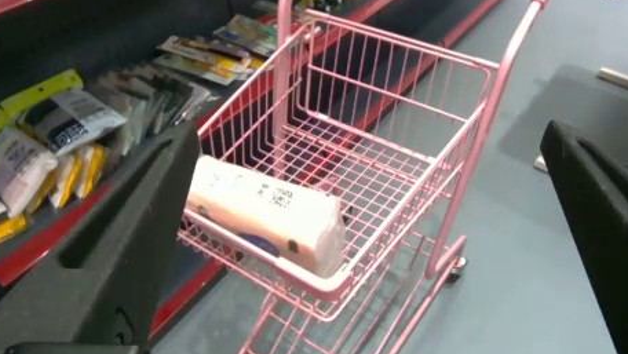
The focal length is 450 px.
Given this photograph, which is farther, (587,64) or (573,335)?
(587,64)

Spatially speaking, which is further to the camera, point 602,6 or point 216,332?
point 602,6

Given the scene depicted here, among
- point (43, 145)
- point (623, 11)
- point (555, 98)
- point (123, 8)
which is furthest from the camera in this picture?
point (623, 11)

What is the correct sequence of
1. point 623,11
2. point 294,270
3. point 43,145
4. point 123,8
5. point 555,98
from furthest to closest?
point 623,11 > point 555,98 > point 123,8 > point 43,145 > point 294,270

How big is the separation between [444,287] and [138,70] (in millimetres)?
1028

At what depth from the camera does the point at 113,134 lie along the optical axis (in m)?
0.95

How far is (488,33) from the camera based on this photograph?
224.4 cm

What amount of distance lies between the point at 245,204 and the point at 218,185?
4.7 centimetres

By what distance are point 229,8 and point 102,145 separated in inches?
24.89

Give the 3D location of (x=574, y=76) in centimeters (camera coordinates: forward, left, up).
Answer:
(200.6, -117.9, 45.5)

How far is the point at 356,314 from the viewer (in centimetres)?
124.0

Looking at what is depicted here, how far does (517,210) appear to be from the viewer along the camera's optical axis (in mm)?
1521

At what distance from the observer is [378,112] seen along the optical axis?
1.73 m

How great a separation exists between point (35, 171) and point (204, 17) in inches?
25.85

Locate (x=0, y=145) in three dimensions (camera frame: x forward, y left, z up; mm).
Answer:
(925, 626, 64)

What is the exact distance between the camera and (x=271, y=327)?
4.191 ft

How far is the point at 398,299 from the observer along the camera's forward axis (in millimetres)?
1292

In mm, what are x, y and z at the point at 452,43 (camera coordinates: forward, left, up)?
(2037, -626, 610)

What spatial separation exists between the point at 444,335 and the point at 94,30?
117.5cm

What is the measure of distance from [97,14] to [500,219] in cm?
131.1

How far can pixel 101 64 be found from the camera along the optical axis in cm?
111.9

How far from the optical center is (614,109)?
6.078ft
